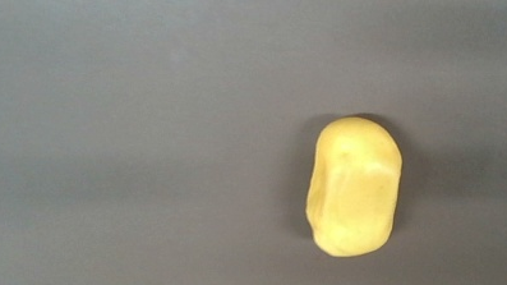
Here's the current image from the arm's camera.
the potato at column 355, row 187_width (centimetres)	5
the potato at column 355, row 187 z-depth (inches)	12
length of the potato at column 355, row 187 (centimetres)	9
